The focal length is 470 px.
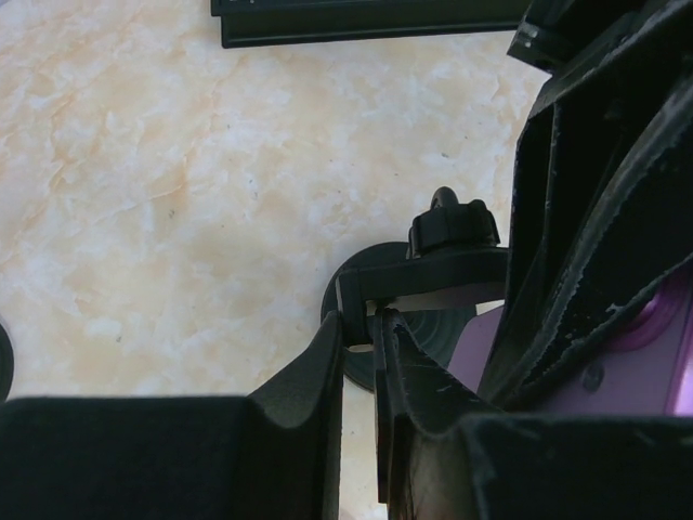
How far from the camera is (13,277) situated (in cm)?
35.5

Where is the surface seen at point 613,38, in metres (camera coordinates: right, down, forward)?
(0.048, -0.040, 0.081)

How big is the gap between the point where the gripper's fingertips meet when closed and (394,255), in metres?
0.205

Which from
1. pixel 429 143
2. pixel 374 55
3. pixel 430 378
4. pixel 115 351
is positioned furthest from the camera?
pixel 374 55

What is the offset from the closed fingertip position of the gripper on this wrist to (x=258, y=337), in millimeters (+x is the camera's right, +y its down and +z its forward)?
(-70, 36, 192)

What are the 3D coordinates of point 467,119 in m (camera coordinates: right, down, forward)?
(0.103, -0.119, 0.394)

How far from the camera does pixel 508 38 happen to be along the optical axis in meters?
0.420

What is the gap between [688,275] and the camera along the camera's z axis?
7.4 cm

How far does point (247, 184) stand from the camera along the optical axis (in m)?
0.377

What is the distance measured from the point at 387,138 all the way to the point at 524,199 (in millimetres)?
283

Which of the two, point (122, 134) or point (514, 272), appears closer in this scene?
point (514, 272)

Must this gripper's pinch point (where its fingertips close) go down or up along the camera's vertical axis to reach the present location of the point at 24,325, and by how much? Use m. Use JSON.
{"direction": "down", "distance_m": 0.028}

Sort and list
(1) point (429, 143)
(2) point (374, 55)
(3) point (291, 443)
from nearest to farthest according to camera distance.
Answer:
1. (3) point (291, 443)
2. (1) point (429, 143)
3. (2) point (374, 55)

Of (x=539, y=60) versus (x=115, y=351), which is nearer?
(x=539, y=60)

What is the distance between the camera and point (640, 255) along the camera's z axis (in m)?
0.070

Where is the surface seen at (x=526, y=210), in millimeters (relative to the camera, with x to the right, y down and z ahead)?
(47, -13, 120)

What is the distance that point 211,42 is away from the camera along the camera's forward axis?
419mm

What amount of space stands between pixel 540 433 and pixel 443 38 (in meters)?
0.448

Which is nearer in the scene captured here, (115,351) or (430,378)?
(430,378)

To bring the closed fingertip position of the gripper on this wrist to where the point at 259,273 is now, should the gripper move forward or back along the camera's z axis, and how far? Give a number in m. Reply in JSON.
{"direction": "forward", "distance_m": 0.206}

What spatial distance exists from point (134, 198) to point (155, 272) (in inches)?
2.55

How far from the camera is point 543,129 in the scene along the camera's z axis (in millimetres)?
115

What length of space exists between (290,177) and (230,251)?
3.03 inches

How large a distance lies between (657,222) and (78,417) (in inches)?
2.85

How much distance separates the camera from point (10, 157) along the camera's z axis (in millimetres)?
385

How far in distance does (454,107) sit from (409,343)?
0.331 metres

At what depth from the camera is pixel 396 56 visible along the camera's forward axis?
414mm
